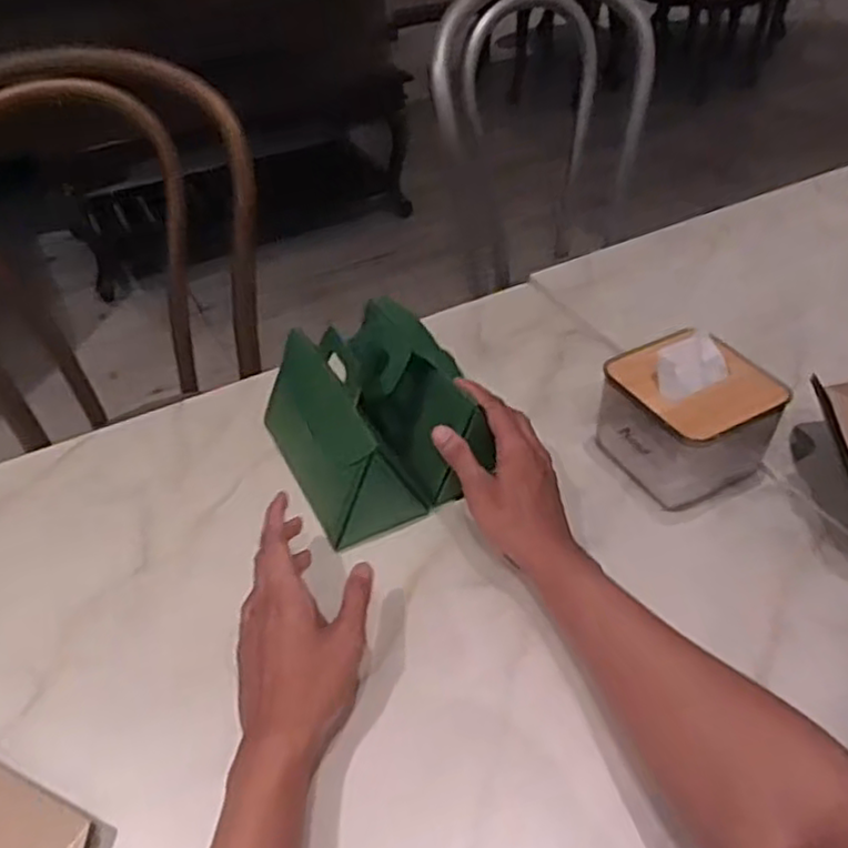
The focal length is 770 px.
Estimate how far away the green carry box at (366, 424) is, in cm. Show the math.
Endpoints: (295, 329), (403, 526)
Actual size ≈ 18.6 cm
Size in the image = √((403 − 295)² + (526 − 329)²) = 225 px
Depth = focal length × actual size ÷ size in the image = 770 × 18.6 ÷ 225 = 63.7 cm
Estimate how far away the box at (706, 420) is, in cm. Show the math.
Endpoints: (622, 353), (751, 475)
Actual size ≈ 14.8 cm
Size in the image = √((751 − 622)² + (475 − 353)²) = 178 px
Depth = focal length × actual size ÷ size in the image = 770 × 14.8 ÷ 178 = 64.0 cm
